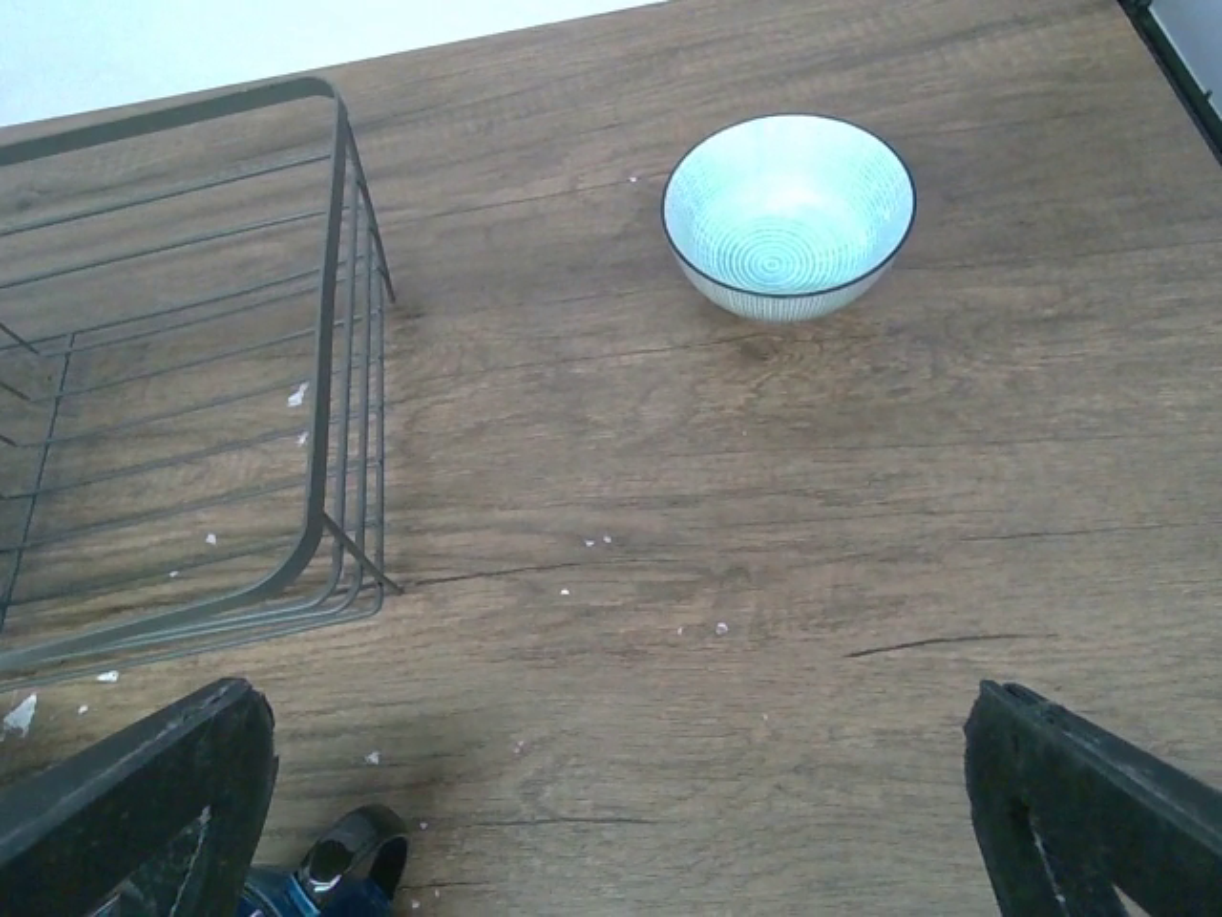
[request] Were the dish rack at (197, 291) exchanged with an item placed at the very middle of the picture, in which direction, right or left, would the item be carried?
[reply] left
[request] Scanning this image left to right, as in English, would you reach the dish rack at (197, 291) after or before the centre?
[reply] before
